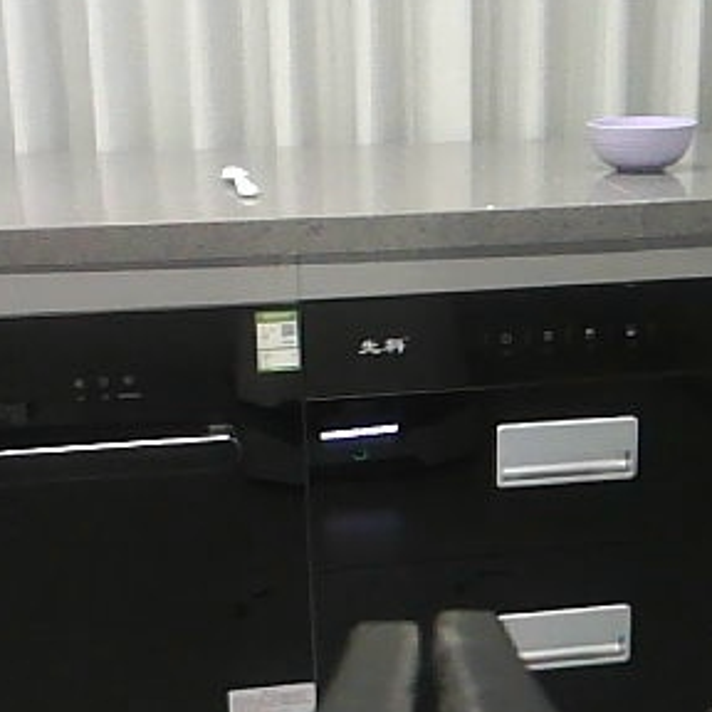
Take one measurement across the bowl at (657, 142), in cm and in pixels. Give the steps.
True size ≈ 11.2 cm
Edge pixels: (595, 145), (691, 141)
Size in the image = √((691 - 595)² + (145 - 141)²) = 96 px
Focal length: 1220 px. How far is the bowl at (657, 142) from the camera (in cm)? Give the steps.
Distance from the camera = focal length · true size / size in the image = 1220 · 11.2 / 96 = 142.3 cm
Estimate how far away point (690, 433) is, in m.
1.380
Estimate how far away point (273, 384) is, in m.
1.282
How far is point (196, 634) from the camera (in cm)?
135.1
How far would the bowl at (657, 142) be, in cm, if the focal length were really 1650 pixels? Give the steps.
Distance from the camera = focal length · true size / size in the image = 1650 · 11.2 / 96 = 192.5 cm
